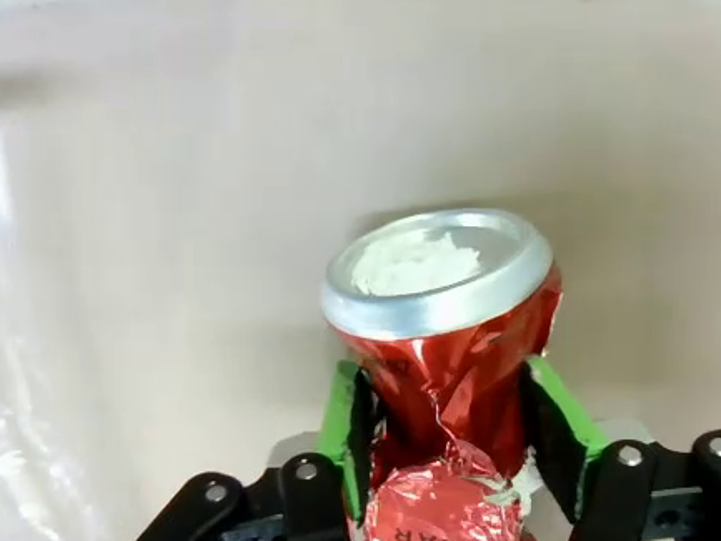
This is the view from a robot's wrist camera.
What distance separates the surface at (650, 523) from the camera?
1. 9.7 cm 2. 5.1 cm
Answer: 1.
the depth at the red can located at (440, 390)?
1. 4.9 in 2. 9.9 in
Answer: 1.
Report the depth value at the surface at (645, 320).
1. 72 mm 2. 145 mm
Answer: 2.
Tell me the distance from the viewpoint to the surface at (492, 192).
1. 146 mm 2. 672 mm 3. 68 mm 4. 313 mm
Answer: 1.
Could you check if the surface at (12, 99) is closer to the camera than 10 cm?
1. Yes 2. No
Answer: 2.
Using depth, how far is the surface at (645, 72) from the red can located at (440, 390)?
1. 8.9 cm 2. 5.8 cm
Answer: 1.
